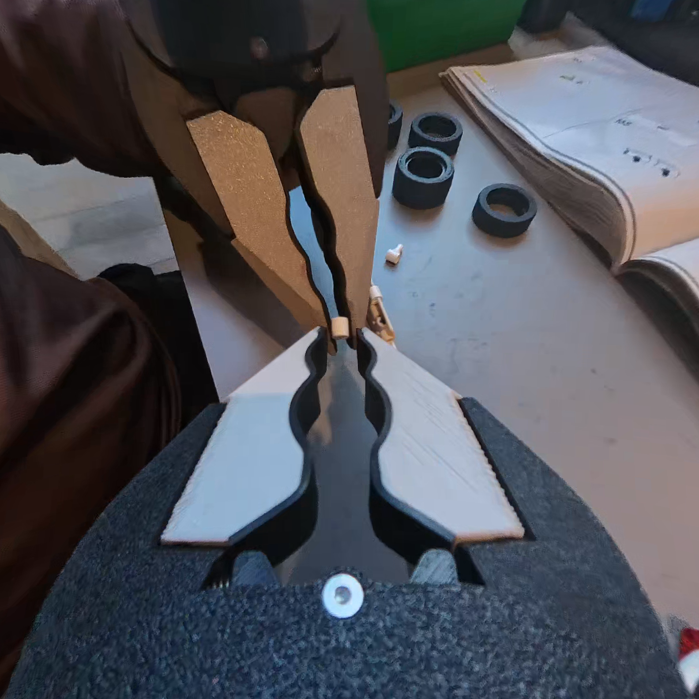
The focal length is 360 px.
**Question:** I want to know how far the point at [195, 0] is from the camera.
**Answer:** 12.1 centimeters

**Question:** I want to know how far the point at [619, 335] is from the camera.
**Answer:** 22.9 centimeters

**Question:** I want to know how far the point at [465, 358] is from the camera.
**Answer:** 21.7 centimeters

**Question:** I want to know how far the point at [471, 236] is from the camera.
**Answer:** 26.7 centimeters

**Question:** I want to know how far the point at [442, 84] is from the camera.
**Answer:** 36.6 centimeters

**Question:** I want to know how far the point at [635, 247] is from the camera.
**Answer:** 24.2 centimeters

